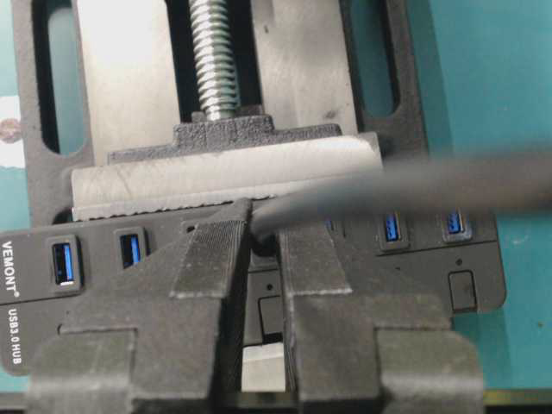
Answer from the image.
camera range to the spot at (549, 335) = 23 centimetres.
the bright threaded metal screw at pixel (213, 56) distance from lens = 18 centimetres.
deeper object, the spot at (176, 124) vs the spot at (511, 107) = The spot at (511, 107).
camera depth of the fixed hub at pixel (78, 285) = 17 centimetres.
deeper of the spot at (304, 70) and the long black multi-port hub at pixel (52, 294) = The spot at (304, 70).
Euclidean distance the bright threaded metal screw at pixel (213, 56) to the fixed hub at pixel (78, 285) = 8 centimetres.
